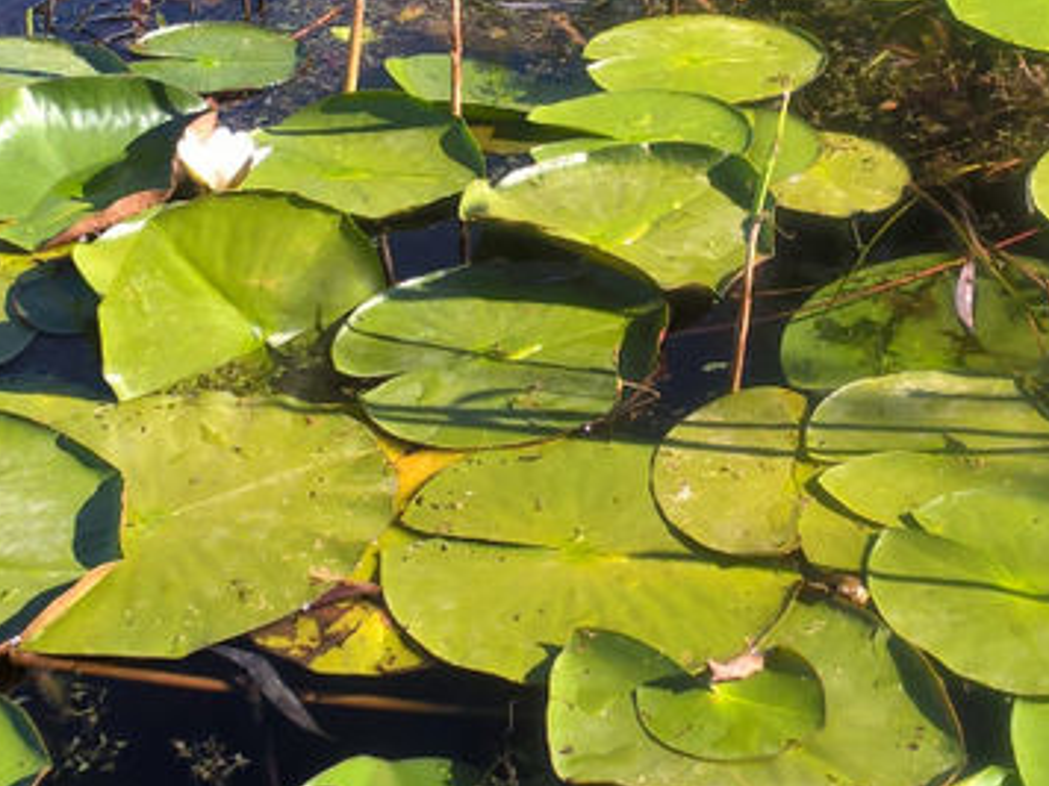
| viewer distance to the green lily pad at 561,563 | 849mm |
